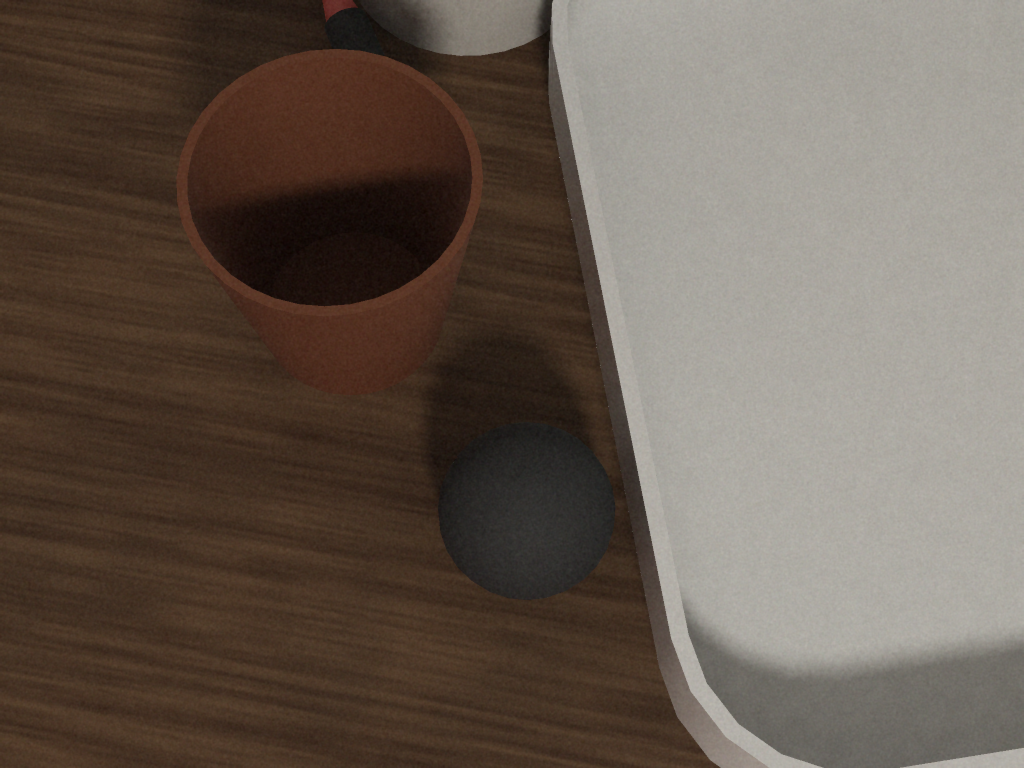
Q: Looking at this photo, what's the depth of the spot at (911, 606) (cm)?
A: The depth is 50.2 centimetres.
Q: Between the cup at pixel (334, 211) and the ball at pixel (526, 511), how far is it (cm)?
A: My estimate is 13.4 centimetres.
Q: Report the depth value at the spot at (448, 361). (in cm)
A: The camera is 53.5 centimetres from the spot at (448, 361).
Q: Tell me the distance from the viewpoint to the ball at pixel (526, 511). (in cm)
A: Roughly 46.2 centimetres.
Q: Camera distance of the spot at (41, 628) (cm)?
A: The spot at (41, 628) sits about 49.9 centimetres away.
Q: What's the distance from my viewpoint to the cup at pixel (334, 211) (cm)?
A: It's 53.7 centimetres away.
